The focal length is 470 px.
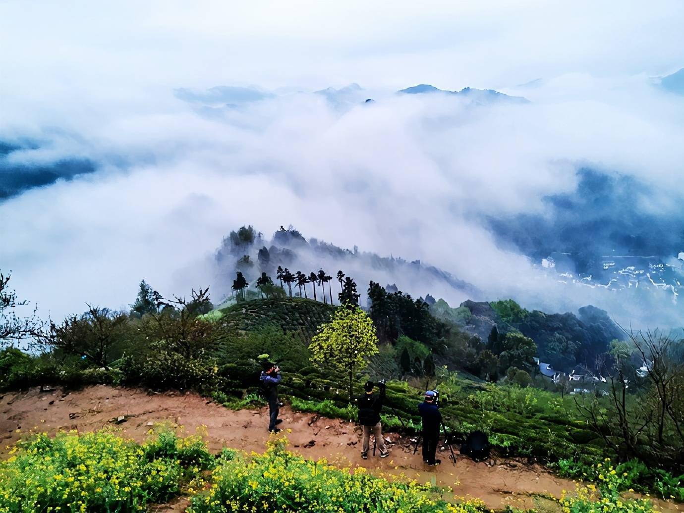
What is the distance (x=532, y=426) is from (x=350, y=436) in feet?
25.1

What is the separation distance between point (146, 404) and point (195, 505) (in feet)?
24.3

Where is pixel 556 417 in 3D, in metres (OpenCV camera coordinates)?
(9.55, 7.15, 20.70)

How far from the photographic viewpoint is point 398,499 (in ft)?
29.4

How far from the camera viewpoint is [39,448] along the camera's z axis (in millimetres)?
11266

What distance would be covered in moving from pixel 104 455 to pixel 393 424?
7.74 m

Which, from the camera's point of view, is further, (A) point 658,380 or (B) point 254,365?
(B) point 254,365

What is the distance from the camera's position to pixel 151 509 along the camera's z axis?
355 inches

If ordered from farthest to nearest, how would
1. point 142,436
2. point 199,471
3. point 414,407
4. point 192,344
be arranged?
point 192,344, point 414,407, point 142,436, point 199,471

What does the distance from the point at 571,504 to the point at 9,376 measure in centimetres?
1806

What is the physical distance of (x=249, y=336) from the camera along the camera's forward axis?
27344 mm

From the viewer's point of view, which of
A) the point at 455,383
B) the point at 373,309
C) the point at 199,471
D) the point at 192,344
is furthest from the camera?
the point at 373,309

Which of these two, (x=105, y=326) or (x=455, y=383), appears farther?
(x=455, y=383)

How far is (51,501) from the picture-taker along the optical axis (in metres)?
8.62

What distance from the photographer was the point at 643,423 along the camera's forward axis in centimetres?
1805

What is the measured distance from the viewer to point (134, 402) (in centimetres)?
1552

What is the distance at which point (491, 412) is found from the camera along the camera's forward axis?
18172 millimetres

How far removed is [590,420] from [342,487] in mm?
13978

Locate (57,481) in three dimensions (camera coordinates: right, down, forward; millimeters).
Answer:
(-5426, 4300, 8891)

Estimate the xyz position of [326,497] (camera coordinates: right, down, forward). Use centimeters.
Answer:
(-30, 458, 884)

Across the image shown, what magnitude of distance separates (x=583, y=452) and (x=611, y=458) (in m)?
0.68

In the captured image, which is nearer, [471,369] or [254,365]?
[254,365]

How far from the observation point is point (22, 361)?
61.7ft
